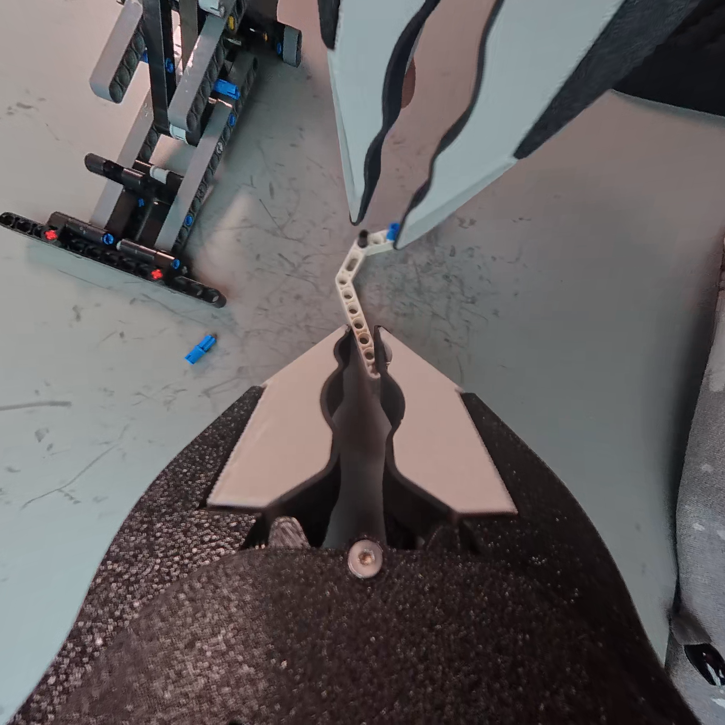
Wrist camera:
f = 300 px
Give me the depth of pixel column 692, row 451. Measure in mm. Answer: It's 141 millimetres away.
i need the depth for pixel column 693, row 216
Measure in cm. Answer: 18.8 centimetres, roughly.
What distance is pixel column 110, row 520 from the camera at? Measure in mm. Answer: I'd say 130 millimetres.
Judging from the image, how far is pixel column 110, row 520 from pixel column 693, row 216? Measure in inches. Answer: roughly 13.9 inches
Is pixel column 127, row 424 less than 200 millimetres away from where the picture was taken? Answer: yes
